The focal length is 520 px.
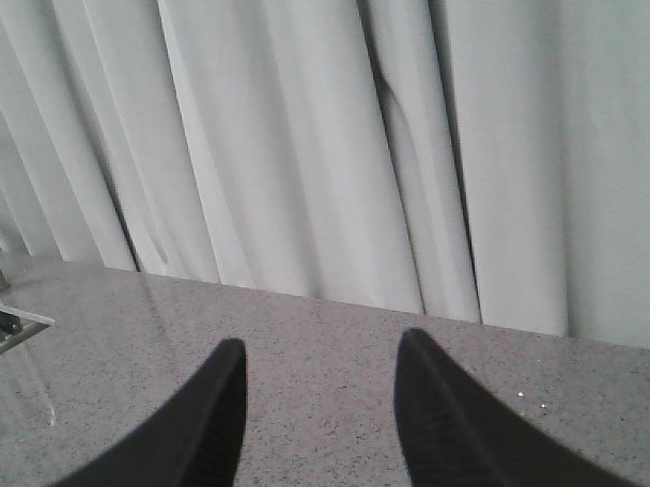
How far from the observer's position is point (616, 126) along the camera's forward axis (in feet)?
1.638

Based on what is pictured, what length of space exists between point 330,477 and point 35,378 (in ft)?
1.539

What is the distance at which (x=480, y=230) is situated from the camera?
587mm

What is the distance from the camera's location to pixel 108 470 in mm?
68

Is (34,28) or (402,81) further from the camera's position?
(34,28)

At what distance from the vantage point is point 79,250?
1.104m

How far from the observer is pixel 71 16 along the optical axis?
807 mm

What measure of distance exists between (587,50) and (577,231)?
0.599ft

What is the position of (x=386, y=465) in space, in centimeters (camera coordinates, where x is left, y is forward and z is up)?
(-5.4, 46.7, -19.4)

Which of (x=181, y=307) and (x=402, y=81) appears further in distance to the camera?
(x=181, y=307)

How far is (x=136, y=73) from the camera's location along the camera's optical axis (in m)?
0.766

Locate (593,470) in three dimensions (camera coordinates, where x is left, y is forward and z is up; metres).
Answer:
(-0.033, 0.065, -0.028)

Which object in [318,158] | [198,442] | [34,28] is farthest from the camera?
[34,28]

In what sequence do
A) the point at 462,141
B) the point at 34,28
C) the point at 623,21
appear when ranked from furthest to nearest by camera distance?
the point at 34,28, the point at 462,141, the point at 623,21

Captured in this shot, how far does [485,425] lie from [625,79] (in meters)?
0.505

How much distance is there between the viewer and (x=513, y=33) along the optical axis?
0.492m

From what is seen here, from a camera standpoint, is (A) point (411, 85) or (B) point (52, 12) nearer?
(A) point (411, 85)

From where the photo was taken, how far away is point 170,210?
860 millimetres

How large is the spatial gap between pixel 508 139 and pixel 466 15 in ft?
0.419

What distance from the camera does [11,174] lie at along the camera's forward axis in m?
1.121

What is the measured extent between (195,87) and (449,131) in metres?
0.350

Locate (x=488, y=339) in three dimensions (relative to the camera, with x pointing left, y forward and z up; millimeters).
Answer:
(-187, 606, -109)

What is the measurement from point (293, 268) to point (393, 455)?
1.170 feet
